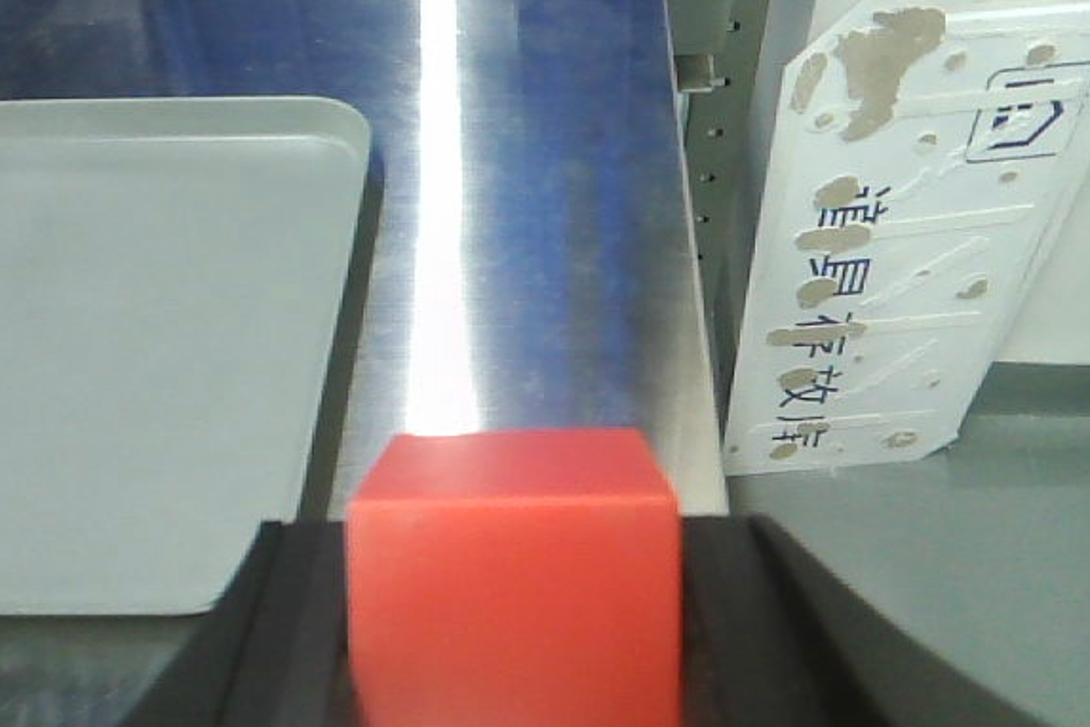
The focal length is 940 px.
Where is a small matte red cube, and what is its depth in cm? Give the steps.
Location: (514, 609)
Edge pixels: (349, 624), (680, 621)
Size in the image = √((680 − 349)² + (624 − 621)²) = 331 px
Actual size ≈ 3.2 cm
Depth = focal length × actual size / size in the image = 940 × 3.2 / 331 = 9.1 cm
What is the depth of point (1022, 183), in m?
0.87
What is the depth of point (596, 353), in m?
0.33
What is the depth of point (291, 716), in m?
0.08
